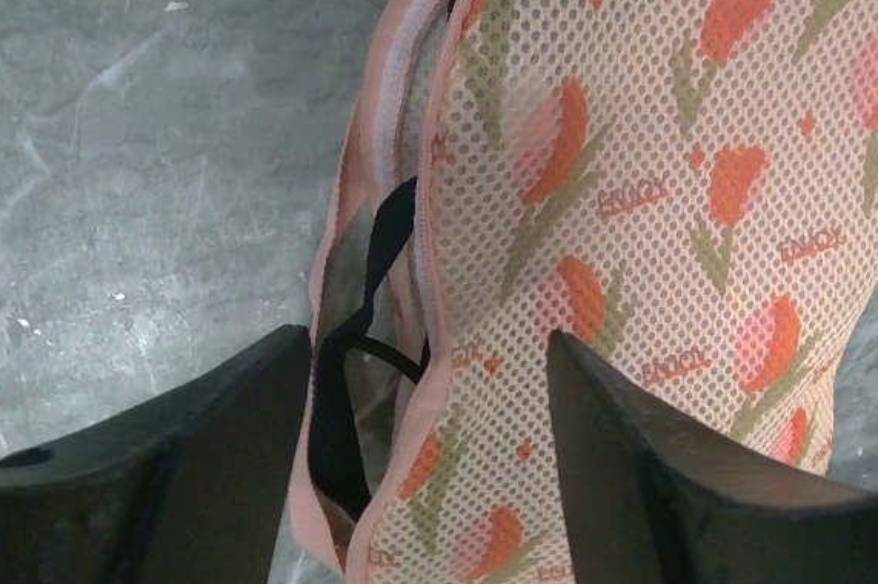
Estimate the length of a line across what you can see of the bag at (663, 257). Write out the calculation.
True size ≈ 17.2 cm
Edges: (329, 225), (877, 279)
Size in pixels = √((877 − 329)² + (279 − 225)²) = 551 px
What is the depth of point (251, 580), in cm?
10.9
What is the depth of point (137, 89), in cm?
17.5
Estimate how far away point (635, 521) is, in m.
0.08
